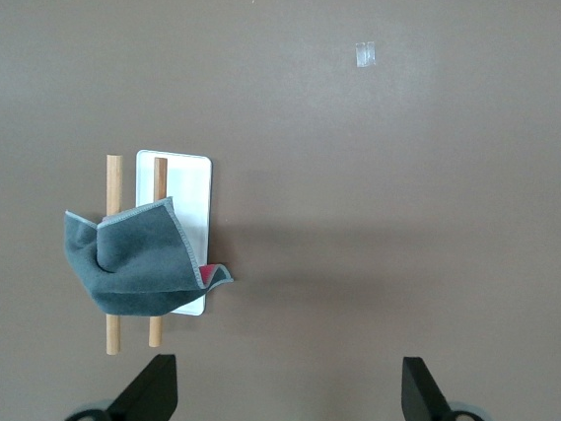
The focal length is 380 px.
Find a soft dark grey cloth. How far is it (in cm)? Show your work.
Location: (133, 261)
Edge pixels: (140, 206), (155, 314)
Apparent span = sqrt((155 - 140)^2 + (314 - 206)^2) = 109 px
Real span ≈ 13.3 cm
Depth = focal length * real span / apparent span = 380 * 13.3 / 109 = 46.4 cm
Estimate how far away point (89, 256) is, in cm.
44.2
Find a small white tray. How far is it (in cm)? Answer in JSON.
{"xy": [188, 171], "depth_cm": 54.5}
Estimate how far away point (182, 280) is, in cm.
44.2
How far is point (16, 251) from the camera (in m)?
0.587
